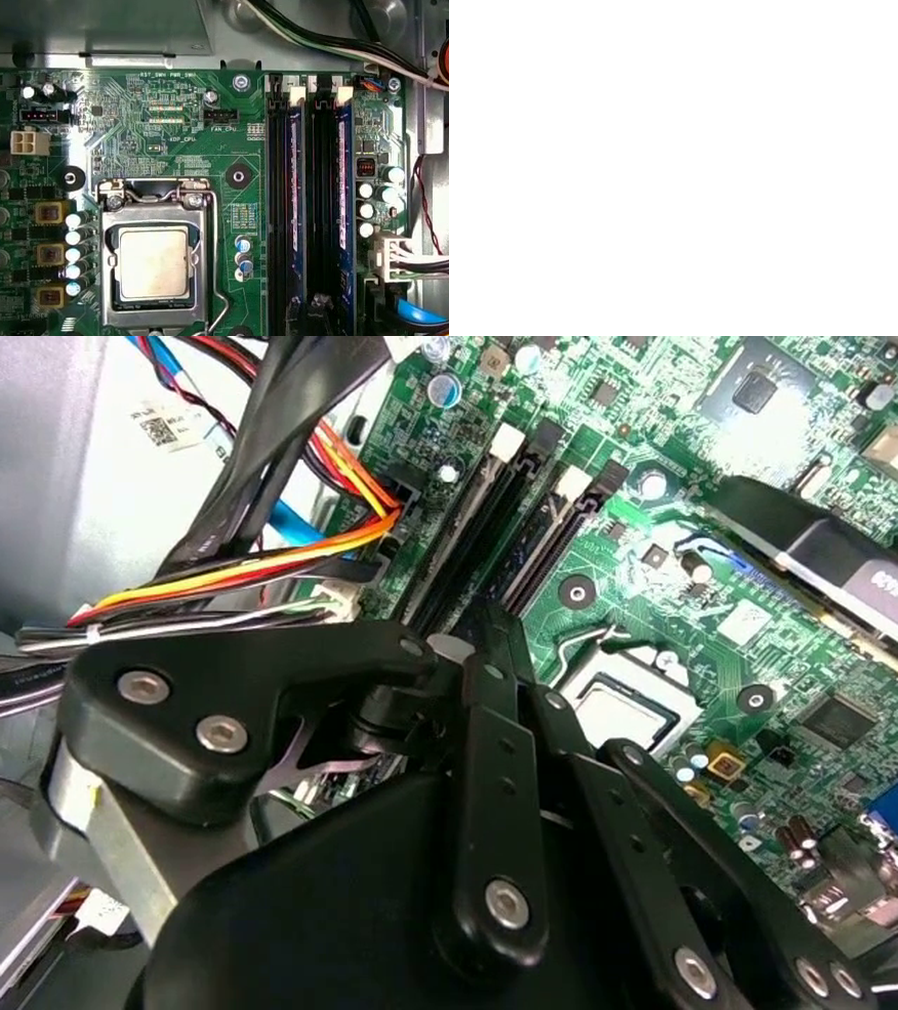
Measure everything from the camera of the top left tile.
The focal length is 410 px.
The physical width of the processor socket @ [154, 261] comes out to 0.030 meters.
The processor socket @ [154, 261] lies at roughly 0.179 meters from the camera.
